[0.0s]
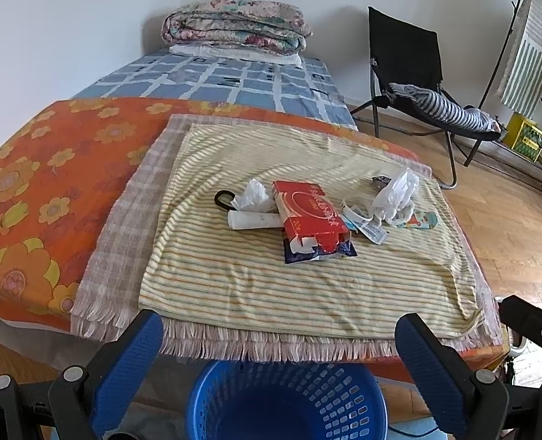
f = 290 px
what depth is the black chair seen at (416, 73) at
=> 144.1 centimeters
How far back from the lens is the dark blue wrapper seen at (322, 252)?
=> 38.0 centimeters
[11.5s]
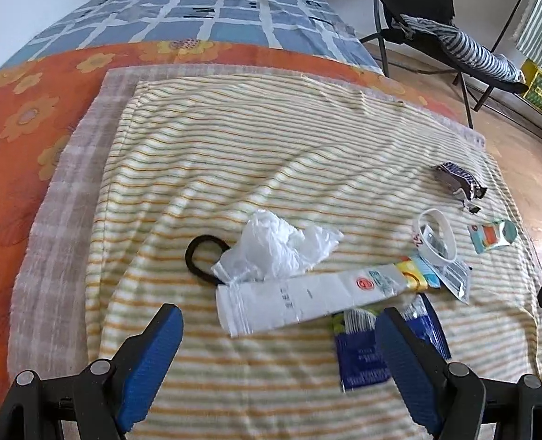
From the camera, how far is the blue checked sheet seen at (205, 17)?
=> 60.2 centimeters
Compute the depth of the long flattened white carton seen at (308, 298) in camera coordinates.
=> 19.5 centimeters
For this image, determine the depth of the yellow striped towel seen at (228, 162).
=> 26.8 centimeters
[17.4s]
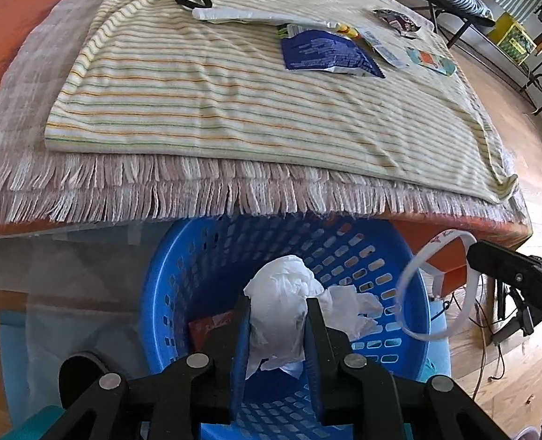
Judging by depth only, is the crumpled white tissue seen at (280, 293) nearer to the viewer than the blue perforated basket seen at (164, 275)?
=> Yes
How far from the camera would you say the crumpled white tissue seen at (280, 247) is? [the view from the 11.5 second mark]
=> 19.7 centimeters
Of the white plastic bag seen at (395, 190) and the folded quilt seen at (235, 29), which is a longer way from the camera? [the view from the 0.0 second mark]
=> The folded quilt
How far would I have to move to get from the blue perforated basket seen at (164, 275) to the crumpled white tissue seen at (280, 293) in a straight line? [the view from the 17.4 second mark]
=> 12.7 centimeters
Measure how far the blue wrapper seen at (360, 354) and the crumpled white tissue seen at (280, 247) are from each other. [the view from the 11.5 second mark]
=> 9.8 centimeters
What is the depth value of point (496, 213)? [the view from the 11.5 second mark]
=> 33.0 centimeters
